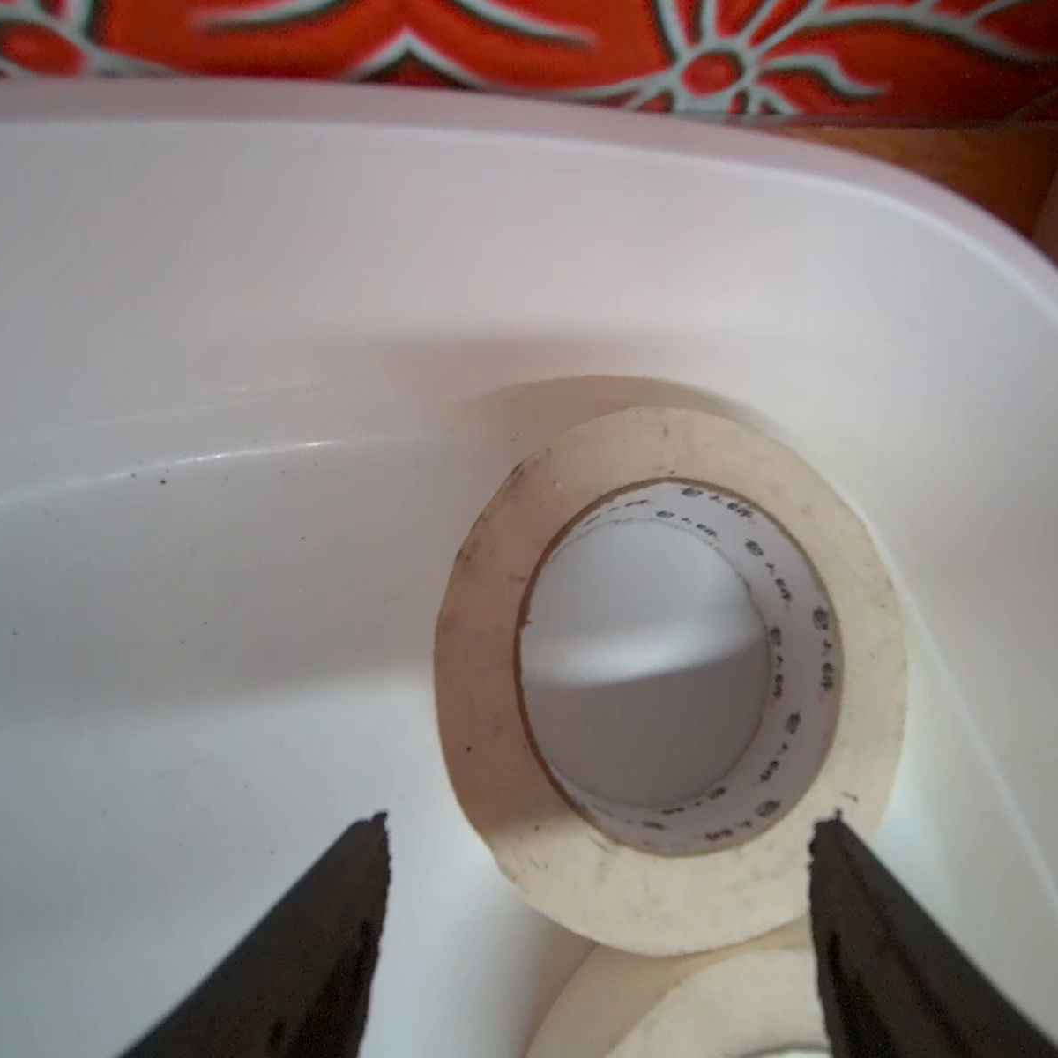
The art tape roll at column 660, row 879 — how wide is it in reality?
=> 4.5 in
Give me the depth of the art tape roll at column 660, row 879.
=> 5.1 in
